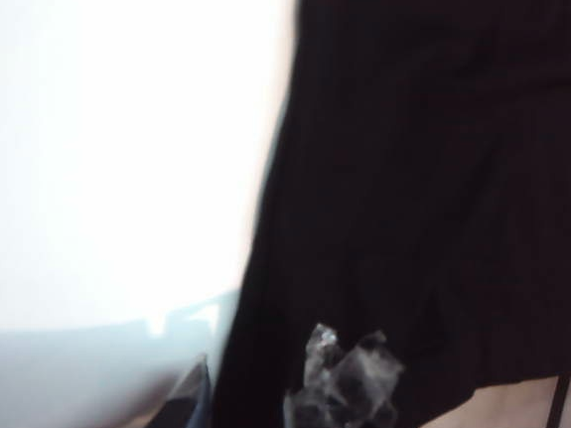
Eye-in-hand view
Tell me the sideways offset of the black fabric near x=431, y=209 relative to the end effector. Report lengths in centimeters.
right: 6.0 cm
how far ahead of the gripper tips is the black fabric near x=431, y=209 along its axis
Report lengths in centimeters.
8.2 cm
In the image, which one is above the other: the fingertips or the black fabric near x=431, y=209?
the black fabric near x=431, y=209
